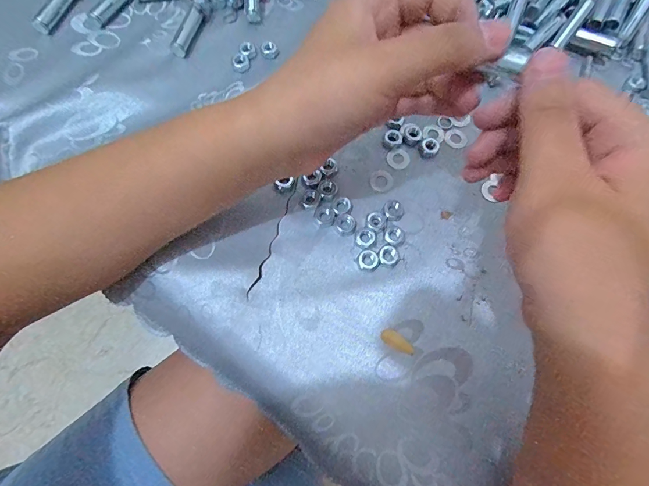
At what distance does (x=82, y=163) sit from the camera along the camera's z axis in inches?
7.38

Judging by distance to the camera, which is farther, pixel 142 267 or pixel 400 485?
pixel 142 267

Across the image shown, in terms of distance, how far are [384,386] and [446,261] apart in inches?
3.47

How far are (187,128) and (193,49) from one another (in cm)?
15.3

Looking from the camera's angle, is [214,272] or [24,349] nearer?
[214,272]

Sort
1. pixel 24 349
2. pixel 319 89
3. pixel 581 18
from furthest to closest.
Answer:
pixel 24 349 → pixel 581 18 → pixel 319 89

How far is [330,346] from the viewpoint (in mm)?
211

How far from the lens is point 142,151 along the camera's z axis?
18.1 cm

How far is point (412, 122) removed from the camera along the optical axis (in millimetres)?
263

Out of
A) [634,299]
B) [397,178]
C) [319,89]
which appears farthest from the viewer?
[397,178]

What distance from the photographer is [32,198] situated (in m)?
0.192

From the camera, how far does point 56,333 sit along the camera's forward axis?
912 mm

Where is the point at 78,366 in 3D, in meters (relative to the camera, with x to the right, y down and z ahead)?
(-0.642, 0.323, 0.921)

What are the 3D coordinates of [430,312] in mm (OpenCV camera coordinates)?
(66, 43, 221)

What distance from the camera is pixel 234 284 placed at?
22.0 cm

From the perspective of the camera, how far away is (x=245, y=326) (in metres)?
0.214

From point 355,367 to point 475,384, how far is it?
0.071 m

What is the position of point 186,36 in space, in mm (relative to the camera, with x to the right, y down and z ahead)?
(-109, -163, 279)

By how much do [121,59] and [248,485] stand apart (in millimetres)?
400

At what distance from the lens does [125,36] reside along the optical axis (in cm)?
28.6

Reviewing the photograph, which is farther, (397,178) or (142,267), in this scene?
(397,178)

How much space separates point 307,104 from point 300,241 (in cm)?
9.6

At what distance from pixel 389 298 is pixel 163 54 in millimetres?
254
